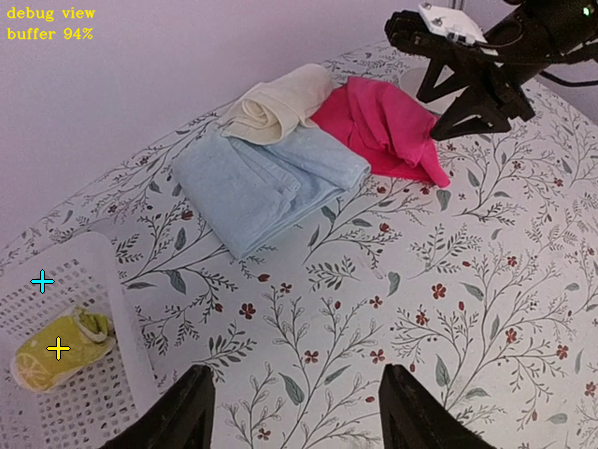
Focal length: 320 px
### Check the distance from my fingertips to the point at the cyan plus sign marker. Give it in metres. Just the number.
0.302

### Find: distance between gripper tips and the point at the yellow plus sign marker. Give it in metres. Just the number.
0.281

